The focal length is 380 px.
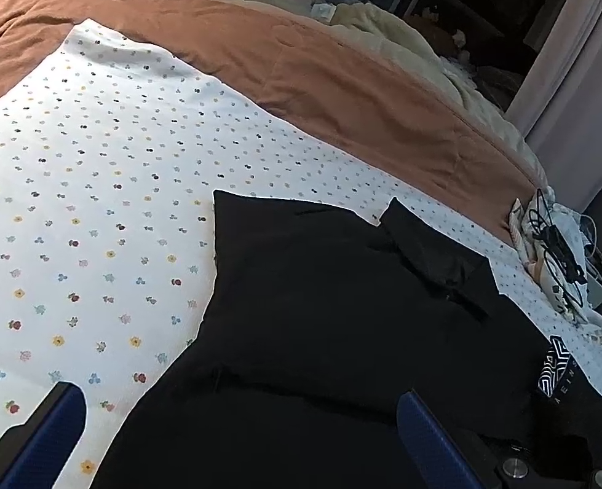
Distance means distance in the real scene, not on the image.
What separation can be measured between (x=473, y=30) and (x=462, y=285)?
1.935 metres

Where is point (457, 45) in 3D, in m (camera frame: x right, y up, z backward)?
(0.876, 1.066, -1.713)

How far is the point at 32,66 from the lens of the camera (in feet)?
1.161

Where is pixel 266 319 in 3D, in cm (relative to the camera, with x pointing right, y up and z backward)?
(-2.0, -4.5, -22.5)

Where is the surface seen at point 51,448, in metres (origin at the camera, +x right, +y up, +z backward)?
(-0.060, -0.050, -0.068)

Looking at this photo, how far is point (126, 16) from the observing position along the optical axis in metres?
0.440

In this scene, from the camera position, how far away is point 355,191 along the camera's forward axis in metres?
0.477

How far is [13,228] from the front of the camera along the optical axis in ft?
0.690

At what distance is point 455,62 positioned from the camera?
1.709 meters

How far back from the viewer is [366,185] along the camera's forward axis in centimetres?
50.6

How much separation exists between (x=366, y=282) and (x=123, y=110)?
0.328 m

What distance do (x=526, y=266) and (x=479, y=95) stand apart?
422 millimetres

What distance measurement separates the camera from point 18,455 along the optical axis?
0.182ft

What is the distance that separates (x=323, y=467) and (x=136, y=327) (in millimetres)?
137

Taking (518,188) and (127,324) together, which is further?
(518,188)

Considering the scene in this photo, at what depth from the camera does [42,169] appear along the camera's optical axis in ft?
0.877

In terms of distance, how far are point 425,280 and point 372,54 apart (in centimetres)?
43.2

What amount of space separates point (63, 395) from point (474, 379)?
1.008ft

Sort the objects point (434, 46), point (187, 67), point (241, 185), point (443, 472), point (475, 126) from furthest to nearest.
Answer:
point (434, 46)
point (475, 126)
point (187, 67)
point (241, 185)
point (443, 472)

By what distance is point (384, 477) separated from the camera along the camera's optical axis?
19.3cm

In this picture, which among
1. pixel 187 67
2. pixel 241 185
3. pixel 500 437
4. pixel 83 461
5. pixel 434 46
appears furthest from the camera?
pixel 434 46

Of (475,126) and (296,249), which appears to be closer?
(296,249)

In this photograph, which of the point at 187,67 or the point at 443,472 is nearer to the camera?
the point at 443,472
